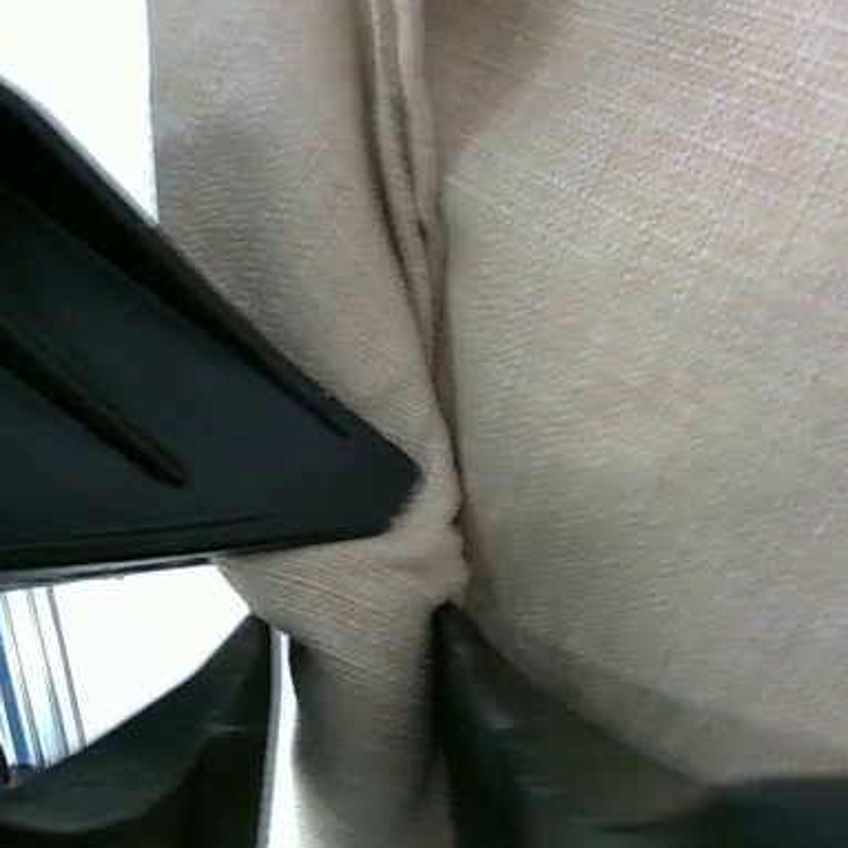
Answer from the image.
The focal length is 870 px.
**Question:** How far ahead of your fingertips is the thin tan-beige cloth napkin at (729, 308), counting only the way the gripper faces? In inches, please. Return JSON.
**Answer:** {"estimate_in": 0.3}

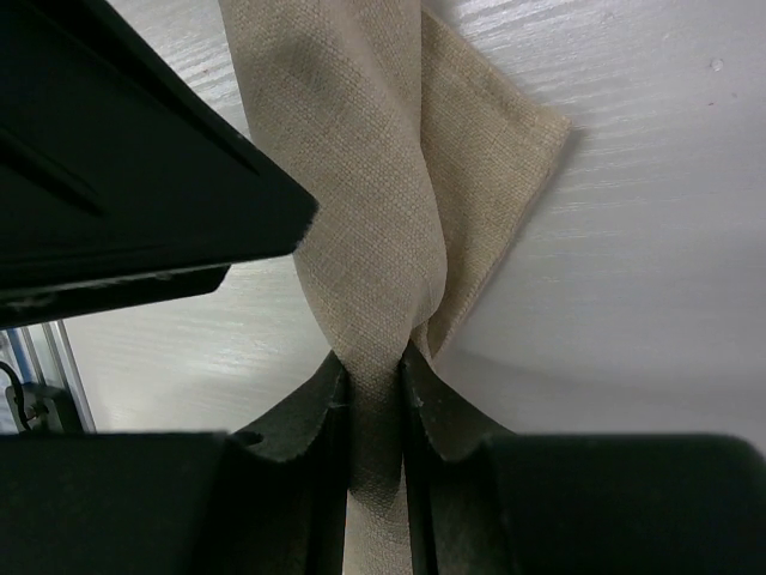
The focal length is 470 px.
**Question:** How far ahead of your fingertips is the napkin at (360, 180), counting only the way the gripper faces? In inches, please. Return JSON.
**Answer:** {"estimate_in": 0.5}

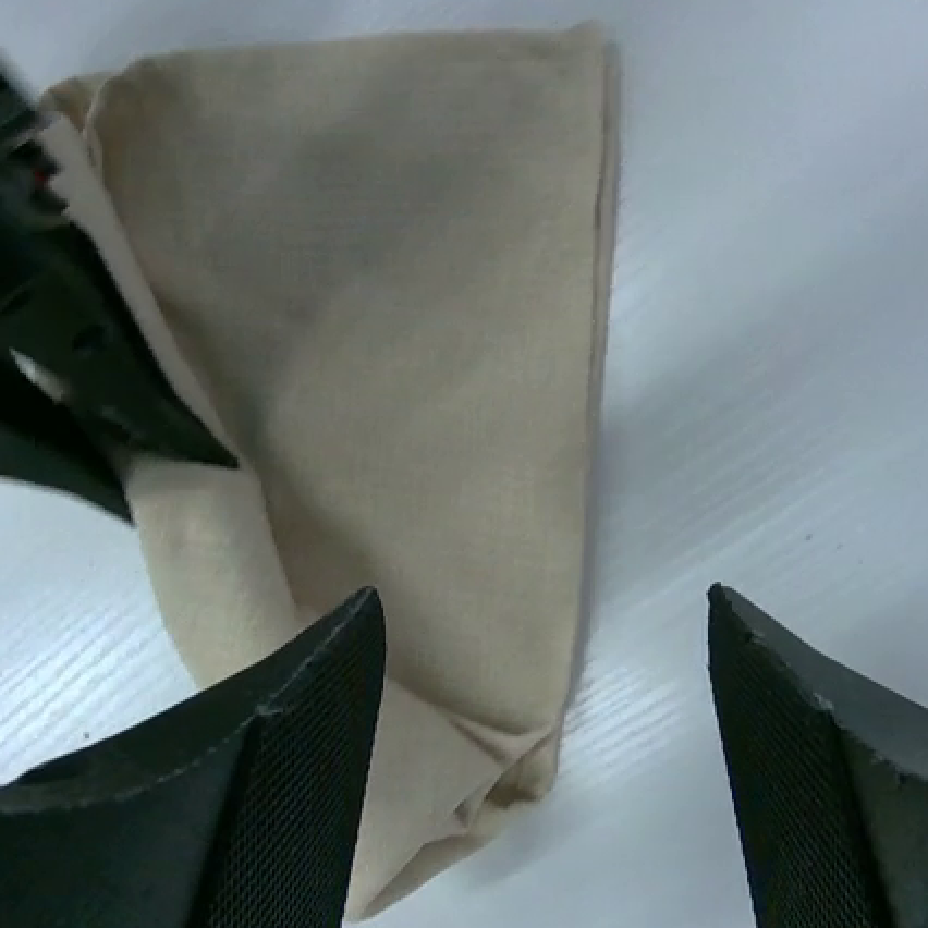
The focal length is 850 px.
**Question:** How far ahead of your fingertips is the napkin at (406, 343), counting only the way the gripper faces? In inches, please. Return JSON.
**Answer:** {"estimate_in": 4.3}

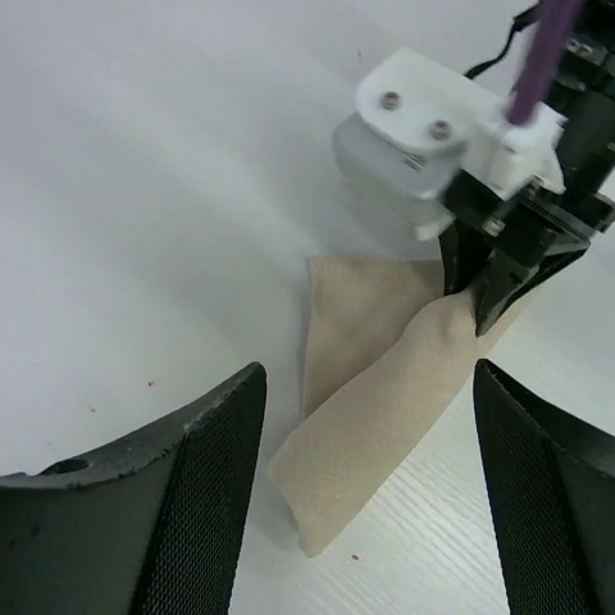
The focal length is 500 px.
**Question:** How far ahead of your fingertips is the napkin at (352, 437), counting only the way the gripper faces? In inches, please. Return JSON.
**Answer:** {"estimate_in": 1.3}

